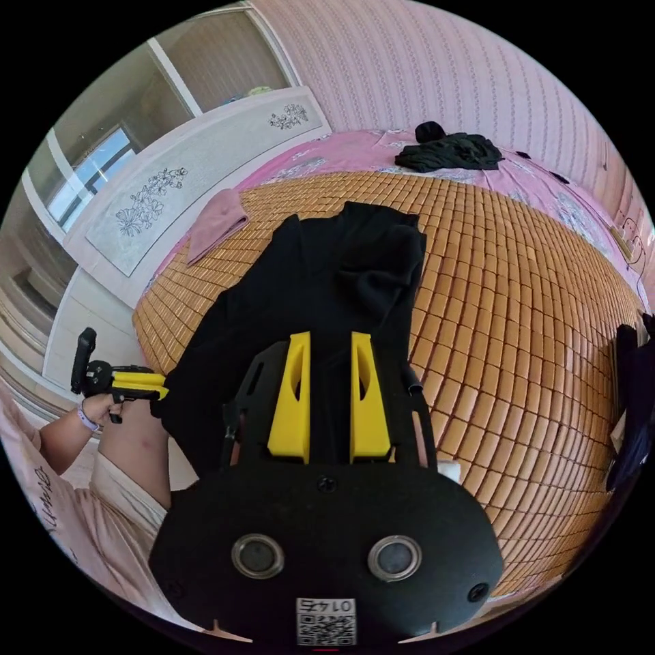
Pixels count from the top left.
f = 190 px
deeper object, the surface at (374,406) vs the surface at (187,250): surface at (187,250)
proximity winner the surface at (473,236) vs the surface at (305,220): surface at (473,236)
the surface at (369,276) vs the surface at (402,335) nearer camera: surface at (402,335)
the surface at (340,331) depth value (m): 0.244
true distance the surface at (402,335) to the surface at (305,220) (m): 0.322
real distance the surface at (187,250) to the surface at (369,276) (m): 0.746
